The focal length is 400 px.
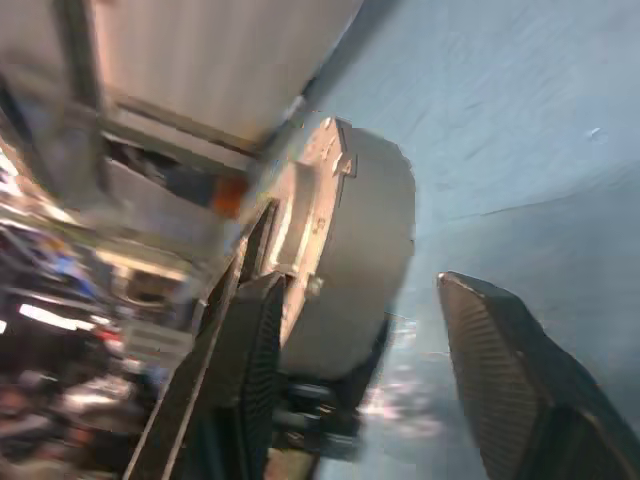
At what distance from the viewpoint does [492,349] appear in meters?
0.075

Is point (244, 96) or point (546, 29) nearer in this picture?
point (546, 29)

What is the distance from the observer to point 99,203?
0.890m

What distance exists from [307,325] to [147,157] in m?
1.063

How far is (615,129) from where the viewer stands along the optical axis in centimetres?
17.1

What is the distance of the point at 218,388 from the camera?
63 mm

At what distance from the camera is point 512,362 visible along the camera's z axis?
68mm

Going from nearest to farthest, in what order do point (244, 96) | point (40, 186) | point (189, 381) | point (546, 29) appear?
1. point (189, 381)
2. point (546, 29)
3. point (40, 186)
4. point (244, 96)

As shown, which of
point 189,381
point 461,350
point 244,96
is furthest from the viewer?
point 244,96

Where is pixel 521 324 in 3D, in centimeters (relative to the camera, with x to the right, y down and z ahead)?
(3.9, 1.6, 7.5)

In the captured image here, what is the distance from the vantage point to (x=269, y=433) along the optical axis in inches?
3.01

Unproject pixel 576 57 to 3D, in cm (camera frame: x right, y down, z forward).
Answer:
(13.6, -9.6, 20.3)

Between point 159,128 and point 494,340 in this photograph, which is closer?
point 494,340

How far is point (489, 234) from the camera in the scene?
0.717ft

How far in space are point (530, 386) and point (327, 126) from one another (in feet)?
0.306

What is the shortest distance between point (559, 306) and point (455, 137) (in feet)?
0.492

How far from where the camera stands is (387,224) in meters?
0.096

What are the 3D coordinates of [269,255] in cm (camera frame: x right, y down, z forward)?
(-1.4, 0.4, 12.0)

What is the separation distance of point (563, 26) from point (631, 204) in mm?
124

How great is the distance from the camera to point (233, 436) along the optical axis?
0.062 meters

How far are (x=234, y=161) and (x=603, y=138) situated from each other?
884mm

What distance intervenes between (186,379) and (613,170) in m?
0.187

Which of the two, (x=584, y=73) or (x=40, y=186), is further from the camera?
(x=40, y=186)
